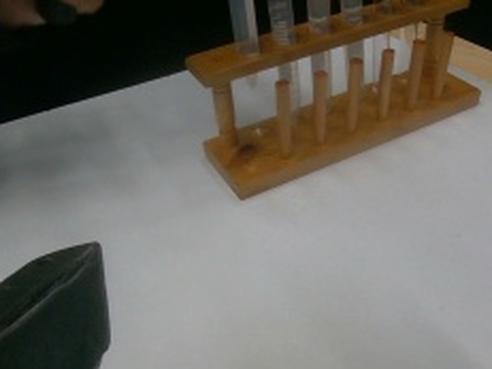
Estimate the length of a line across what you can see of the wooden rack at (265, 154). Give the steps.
Actual size ~ 19.4 cm
Opposite edges: (220, 125), (446, 62)
Size in pixels = sqrt((446 - 220)**2 + (125 - 62)**2) = 235 px
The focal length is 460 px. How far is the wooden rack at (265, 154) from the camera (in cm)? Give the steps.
Distance from the camera = focal length * actual size / size in pixels = 460 * 19.4 / 235 = 38.0 cm
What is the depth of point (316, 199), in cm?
33.7
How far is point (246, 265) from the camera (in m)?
0.295
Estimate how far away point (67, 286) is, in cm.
7.5
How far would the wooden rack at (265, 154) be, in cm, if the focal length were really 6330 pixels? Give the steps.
Distance from the camera = focal length * actual size / size in pixels = 6330 * 19.4 / 235 = 522.6 cm
